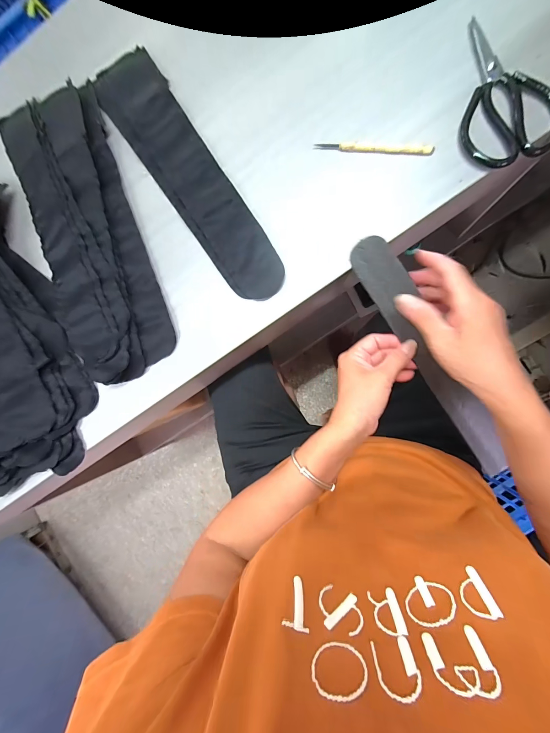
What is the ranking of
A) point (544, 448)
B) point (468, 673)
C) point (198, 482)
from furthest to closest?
point (198, 482) → point (544, 448) → point (468, 673)

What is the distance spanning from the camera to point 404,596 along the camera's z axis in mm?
215

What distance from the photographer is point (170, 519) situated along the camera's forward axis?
1.145 meters

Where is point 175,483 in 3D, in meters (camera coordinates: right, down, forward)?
(-0.386, 0.456, 1.159)

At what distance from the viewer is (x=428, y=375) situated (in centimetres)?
36.5

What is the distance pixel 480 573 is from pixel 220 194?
48.2 centimetres

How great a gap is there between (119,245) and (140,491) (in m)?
1.056

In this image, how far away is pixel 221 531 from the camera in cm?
34.1

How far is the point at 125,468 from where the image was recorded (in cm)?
118.1

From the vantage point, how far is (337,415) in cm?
33.4

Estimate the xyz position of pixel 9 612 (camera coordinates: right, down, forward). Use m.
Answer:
(-0.791, 0.733, 0.885)

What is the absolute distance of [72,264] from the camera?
42.6 cm

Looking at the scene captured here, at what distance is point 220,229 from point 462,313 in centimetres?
31.2

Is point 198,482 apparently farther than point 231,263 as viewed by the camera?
Yes

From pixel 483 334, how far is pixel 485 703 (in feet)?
0.813

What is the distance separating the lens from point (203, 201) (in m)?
0.408

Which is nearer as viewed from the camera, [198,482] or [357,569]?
[357,569]

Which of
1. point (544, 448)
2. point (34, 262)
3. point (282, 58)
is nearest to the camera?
point (544, 448)

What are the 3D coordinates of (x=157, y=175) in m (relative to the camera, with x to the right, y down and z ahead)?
(-0.167, -0.272, 0.423)

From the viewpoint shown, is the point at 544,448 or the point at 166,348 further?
the point at 166,348

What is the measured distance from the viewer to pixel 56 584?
3.316ft

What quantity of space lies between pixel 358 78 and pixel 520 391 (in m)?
0.420

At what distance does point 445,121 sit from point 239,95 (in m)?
0.270
